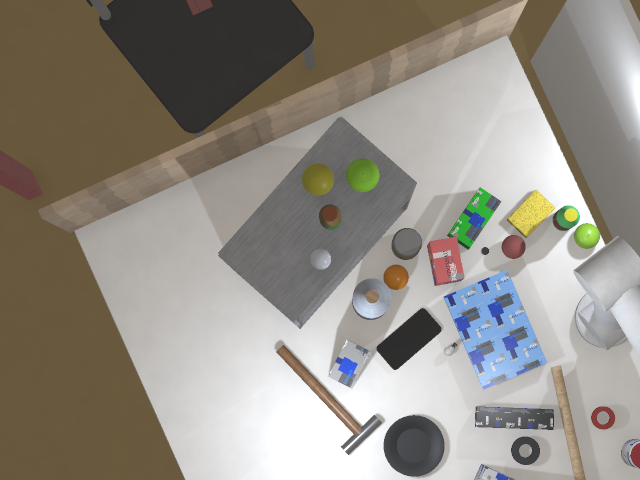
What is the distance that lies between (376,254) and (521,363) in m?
0.429

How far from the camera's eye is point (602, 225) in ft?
18.001

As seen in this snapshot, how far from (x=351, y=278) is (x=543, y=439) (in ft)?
1.943

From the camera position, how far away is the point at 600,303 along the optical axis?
3.977m

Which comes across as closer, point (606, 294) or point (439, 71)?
point (606, 294)

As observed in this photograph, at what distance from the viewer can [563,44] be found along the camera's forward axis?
4.908 m

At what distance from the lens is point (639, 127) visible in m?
4.445

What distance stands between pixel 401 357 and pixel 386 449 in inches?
8.65

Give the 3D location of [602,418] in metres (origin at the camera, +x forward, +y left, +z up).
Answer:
(4.522, -0.668, -0.422)

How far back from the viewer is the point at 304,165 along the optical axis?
12.962 ft

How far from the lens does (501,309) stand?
4513mm

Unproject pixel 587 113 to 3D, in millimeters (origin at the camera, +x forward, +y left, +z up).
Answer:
(5007, -700, 331)

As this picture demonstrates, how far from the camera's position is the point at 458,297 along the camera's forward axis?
451.6 centimetres

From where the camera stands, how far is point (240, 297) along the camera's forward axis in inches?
179.21

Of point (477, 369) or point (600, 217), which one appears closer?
point (477, 369)

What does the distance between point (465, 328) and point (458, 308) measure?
0.164 feet

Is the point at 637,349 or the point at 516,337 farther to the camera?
the point at 516,337
